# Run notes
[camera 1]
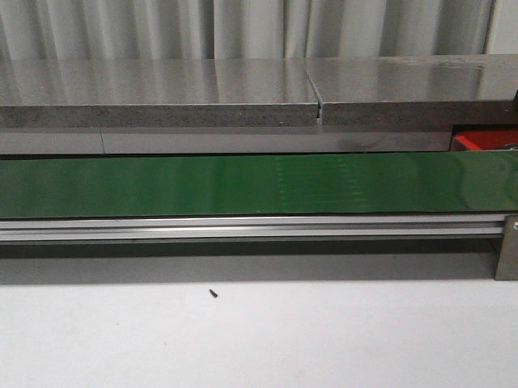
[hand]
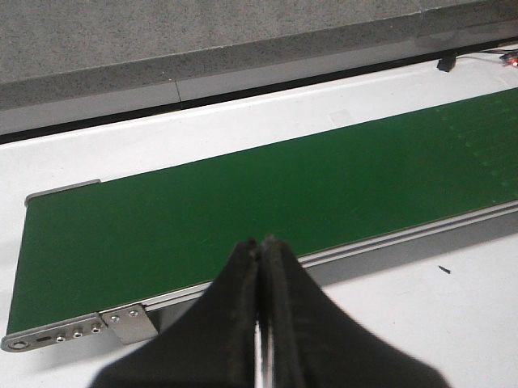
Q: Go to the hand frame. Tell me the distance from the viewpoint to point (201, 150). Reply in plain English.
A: The distance between the lens and point (201, 150) is 553 mm.
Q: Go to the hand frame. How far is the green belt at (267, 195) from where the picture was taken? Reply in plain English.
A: The green belt at (267, 195) appears at a camera distance of 405 mm.
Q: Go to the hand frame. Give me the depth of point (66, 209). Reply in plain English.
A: The distance from the camera to point (66, 209) is 408 mm.
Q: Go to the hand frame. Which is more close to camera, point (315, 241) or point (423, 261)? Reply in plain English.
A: Between point (423, 261) and point (315, 241), the nearer to the camera turns out to be point (315, 241).
